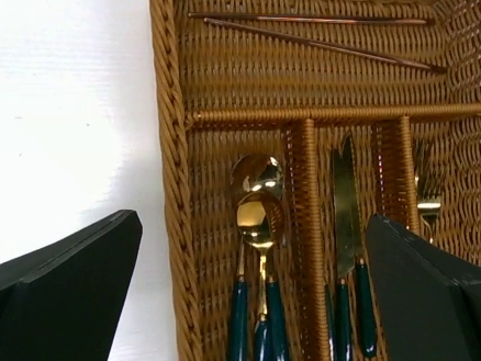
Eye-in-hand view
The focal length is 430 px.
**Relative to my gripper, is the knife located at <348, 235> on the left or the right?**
right

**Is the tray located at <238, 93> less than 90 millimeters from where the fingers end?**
No.

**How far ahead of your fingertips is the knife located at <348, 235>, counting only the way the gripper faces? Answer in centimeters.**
11.4

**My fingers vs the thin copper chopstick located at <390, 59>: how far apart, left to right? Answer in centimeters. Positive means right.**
11.6

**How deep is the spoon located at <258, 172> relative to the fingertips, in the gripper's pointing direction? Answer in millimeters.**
129

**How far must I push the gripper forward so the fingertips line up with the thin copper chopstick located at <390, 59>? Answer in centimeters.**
24.8

